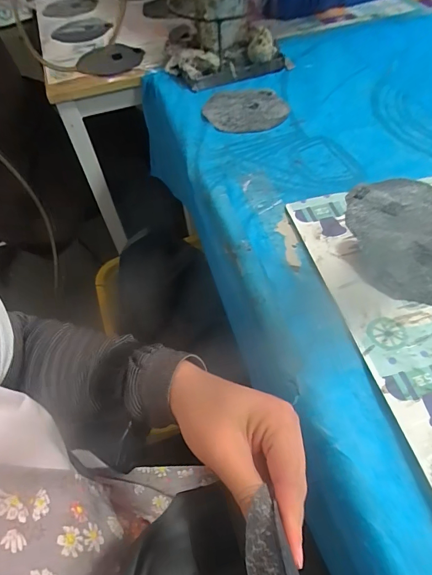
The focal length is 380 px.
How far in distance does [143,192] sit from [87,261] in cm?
29.4

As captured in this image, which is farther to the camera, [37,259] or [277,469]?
[37,259]

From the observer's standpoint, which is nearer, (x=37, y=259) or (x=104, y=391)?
(x=104, y=391)

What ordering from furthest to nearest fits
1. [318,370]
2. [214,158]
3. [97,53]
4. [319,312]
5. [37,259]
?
[37,259] > [97,53] > [214,158] > [319,312] > [318,370]

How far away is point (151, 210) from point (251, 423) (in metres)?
0.873

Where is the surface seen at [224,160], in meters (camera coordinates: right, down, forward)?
(0.015, -0.200, 0.626)

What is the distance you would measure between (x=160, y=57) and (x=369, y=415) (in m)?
0.853

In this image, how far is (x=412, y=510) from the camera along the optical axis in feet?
0.911

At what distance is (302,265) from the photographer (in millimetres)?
467

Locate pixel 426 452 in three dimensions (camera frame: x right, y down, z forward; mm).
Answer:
(179, 140, 301)

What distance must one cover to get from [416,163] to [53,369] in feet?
1.881

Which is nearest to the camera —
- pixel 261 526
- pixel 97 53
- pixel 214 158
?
pixel 261 526

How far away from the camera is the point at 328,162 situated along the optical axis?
1.971 ft

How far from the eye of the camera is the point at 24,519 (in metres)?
0.207

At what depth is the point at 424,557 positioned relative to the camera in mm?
257

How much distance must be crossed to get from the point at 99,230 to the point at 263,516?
100.5cm

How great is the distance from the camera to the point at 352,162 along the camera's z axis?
1.937ft

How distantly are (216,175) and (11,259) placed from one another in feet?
2.569

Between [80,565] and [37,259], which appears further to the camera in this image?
[37,259]

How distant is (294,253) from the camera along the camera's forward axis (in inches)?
18.92

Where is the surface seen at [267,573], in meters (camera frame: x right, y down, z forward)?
(0.027, 0.151, 0.185)

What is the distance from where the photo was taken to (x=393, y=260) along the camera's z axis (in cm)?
43.1

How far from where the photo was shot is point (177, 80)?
812 millimetres
